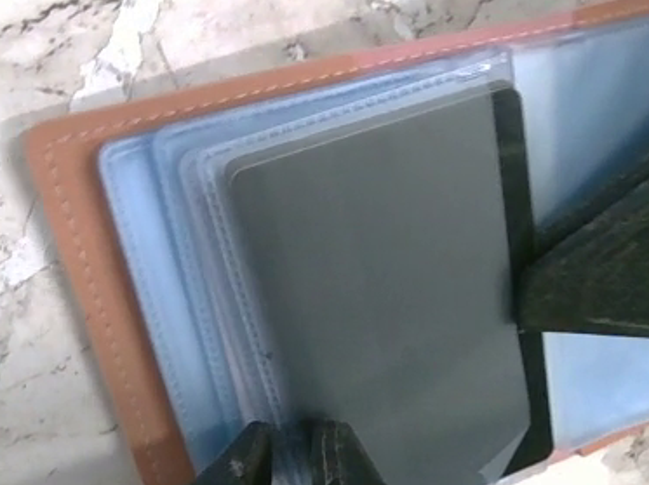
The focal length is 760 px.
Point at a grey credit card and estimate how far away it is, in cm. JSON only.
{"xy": [380, 207], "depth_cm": 13.8}
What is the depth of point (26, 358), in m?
0.134
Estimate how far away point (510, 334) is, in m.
0.157
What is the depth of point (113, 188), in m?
0.129
